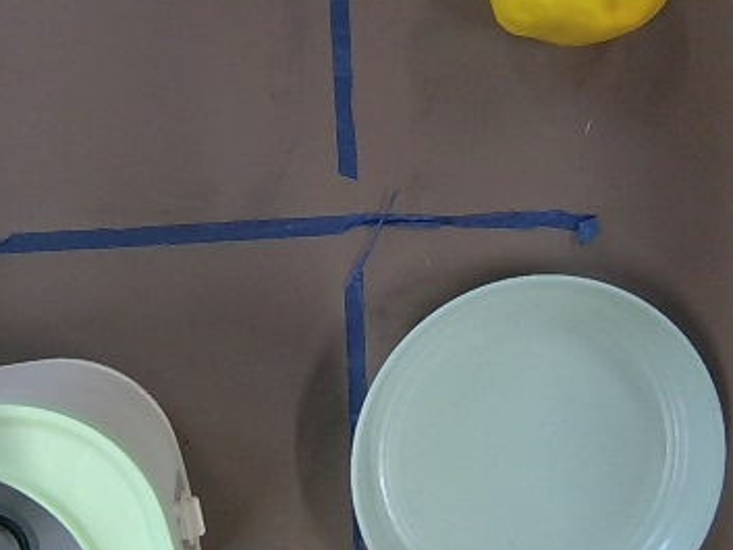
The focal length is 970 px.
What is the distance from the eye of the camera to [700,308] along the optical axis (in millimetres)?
536

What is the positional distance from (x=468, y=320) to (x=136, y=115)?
20.0 centimetres

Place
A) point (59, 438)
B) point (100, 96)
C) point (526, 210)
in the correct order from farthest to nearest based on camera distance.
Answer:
point (526, 210), point (100, 96), point (59, 438)

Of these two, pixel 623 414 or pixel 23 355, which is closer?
pixel 23 355

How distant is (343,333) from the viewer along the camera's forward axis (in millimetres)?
512

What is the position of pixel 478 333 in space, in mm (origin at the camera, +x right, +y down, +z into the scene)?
(59, 31, 508)

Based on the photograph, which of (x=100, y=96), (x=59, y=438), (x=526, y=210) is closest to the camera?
(x=59, y=438)

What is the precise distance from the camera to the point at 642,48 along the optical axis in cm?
51.9

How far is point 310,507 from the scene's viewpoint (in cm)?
51.8

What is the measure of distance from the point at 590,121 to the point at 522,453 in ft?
0.593

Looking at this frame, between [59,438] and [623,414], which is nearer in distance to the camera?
[59,438]

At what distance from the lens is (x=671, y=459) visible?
20.82 inches

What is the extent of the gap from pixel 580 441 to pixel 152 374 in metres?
0.232

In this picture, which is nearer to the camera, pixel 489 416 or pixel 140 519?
pixel 140 519

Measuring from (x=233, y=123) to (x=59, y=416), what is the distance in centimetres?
20.7

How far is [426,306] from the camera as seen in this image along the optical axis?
517 millimetres

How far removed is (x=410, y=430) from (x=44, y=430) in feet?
0.733

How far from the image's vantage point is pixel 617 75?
0.519 meters

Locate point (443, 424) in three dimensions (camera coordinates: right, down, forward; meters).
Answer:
(0.041, 0.079, 0.512)

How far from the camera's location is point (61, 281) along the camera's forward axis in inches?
19.34

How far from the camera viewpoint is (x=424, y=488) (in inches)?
20.20

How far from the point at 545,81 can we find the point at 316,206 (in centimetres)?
13.7

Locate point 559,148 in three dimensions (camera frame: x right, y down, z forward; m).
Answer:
(0.102, -0.067, 0.518)
